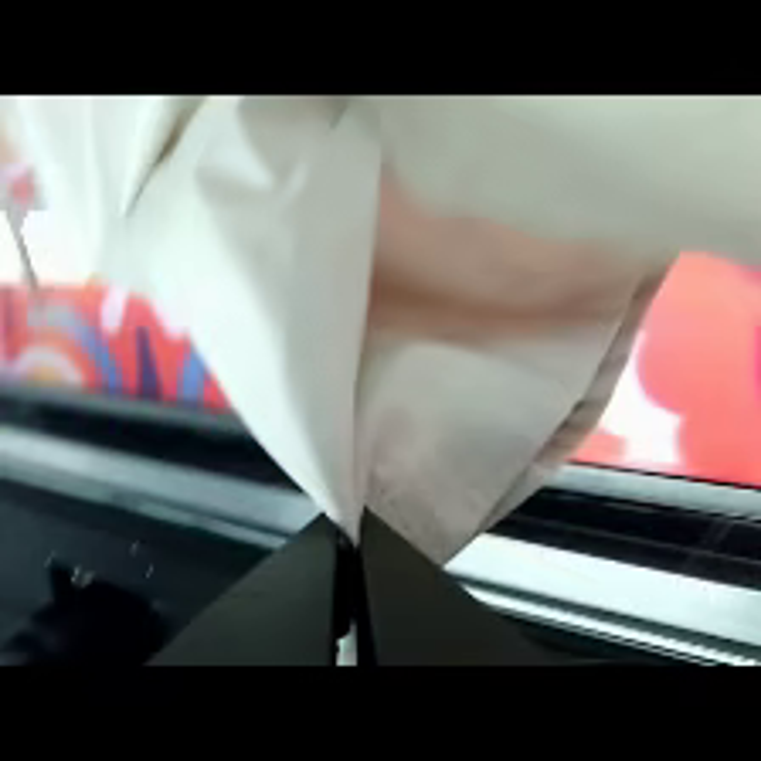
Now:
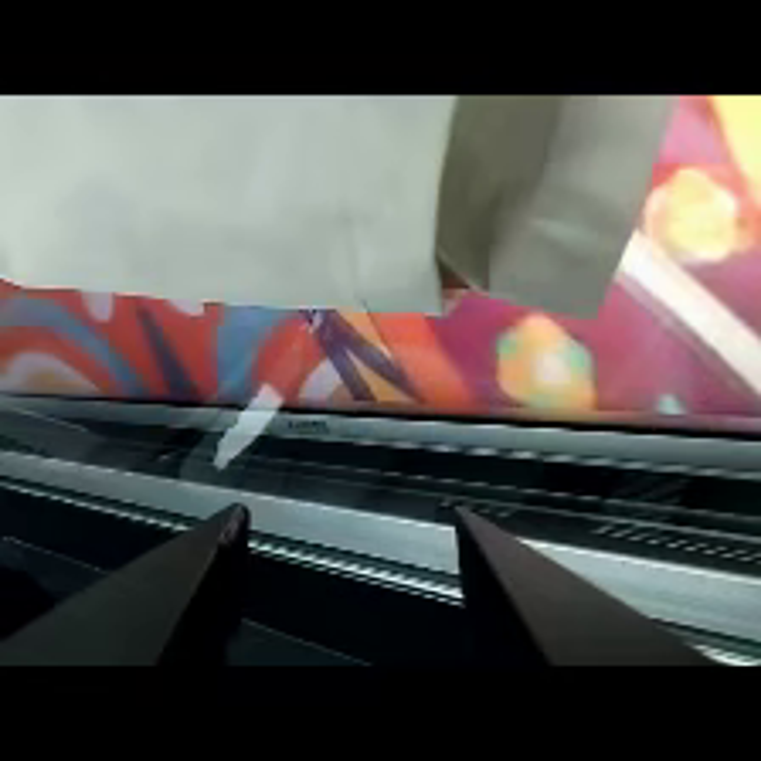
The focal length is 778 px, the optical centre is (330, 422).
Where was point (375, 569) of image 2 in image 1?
[607, 621]
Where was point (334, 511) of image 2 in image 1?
[585, 559]
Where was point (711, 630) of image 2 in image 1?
out of view
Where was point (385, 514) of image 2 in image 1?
[649, 568]
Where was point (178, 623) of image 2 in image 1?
on the gripper
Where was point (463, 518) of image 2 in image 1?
on the gripper
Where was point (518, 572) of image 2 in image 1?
on the gripper
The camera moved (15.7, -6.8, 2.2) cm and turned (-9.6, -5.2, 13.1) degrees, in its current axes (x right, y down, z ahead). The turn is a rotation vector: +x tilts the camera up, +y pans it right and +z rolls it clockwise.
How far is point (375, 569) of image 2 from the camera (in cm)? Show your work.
In image 1: (607, 621)
Lens distortion: small
Corrected for the turn = (607, 621) rotated by (9.6, 5.2, -13.1) degrees = (706, 416)
Shift in x = 706 - 375 = 331 px
Pixels from centre = 706 - 330 = 376 px
Depth = (focal length × move right - pixels from centre × move ahead) / shift = (778 × 15.7 - 376 × 2.2) / 331 = (12214.6 - 827.2) / 331 = 11387.4 / 331 = 34.4 cm
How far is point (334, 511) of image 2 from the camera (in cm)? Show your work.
In image 1: (585, 559)
Lens distortion: small
Corrected for the turn = (585, 559) rotated by (9.6, 5.2, -13.1) degrees = (673, 360)
Shift in x = 673 - 334 = 339 px
Pixels from centre = 673 - 330 = 343 px
Depth = (focal length × move right - pixels from centre × move ahead) / shift = (778 × 15.7 - 343 × 2.2) / 339 = (12214.6 - 754.6) / 339 = 11460 / 339 = 33.8 cm
